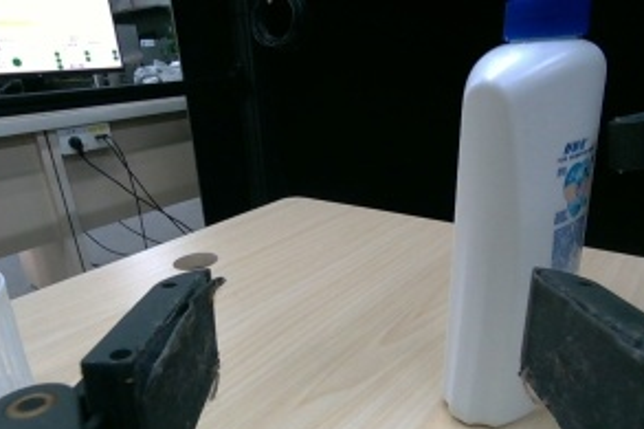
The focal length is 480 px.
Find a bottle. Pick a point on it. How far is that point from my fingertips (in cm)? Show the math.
Where the fingertips would meet: pixel (372, 296), depth ≈ 11.4 cm
Bottle: pixel (535, 89), depth ≈ 21.0 cm
Forward = object depth - fingertip depth = 21.0 - 11.4 = 9.6 cm
Right of the fingertips ≈ 8.0 cm
Down from the fingertips ≈ -8.5 cm
Straight-line distance = sqrt(forward^2 + right^2 + down^2) = sqrt(9.6^2 + 8.0^2 + (-8.5)^2) = 15.1 cm
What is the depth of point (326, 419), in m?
0.305
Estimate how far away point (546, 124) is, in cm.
21.5
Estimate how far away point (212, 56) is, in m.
1.387
